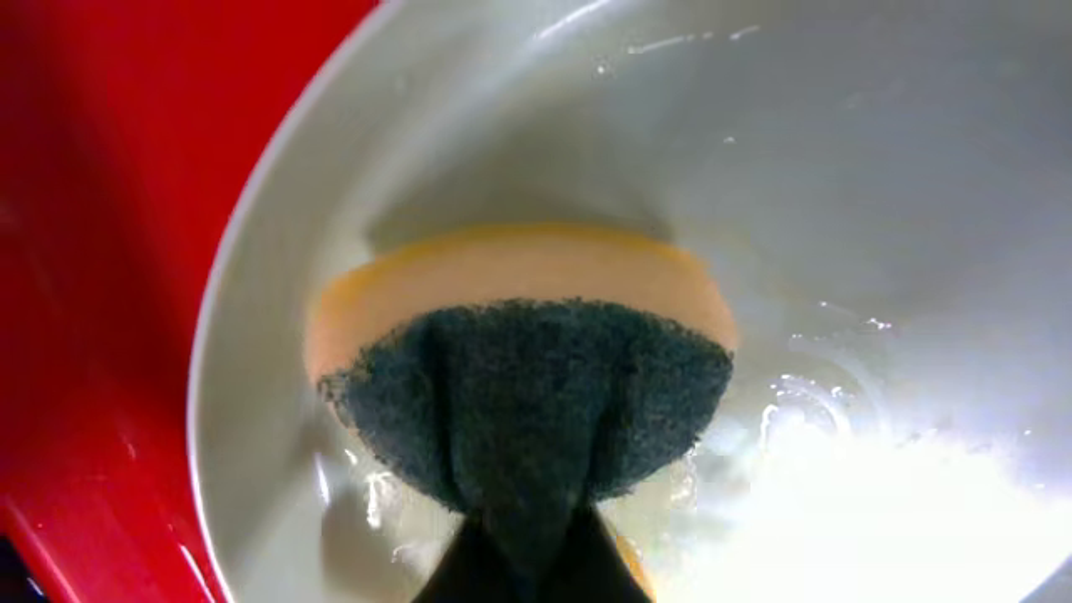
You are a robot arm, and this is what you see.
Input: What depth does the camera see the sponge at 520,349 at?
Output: Approximately 8.0 cm.
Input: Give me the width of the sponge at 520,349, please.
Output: Approximately 5.3 cm.
